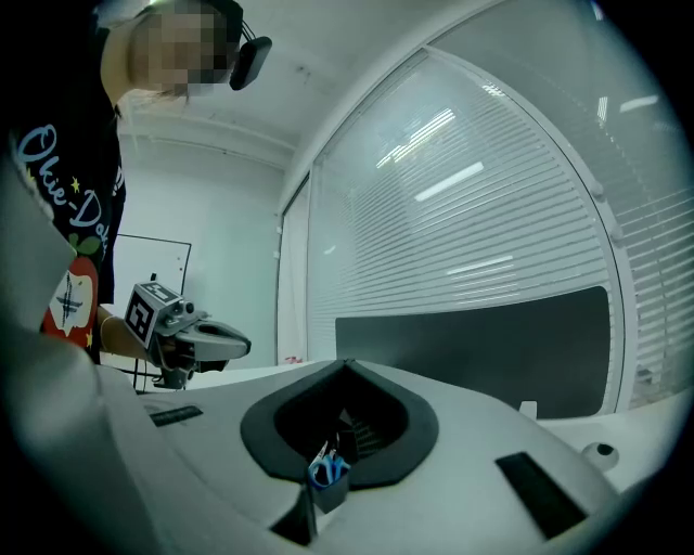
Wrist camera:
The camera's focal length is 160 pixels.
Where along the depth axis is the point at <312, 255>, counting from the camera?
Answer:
~104.4 cm.
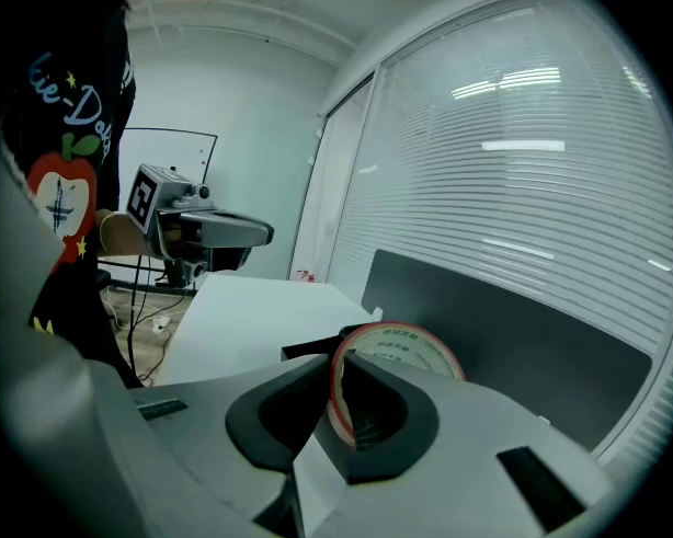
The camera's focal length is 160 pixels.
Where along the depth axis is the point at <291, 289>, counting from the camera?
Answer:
~68.0 cm.
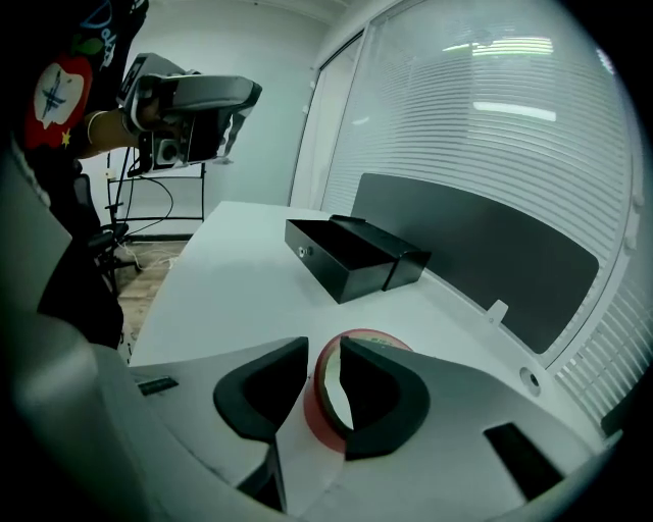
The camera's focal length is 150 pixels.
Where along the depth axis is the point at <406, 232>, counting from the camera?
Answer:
~45.7 cm.
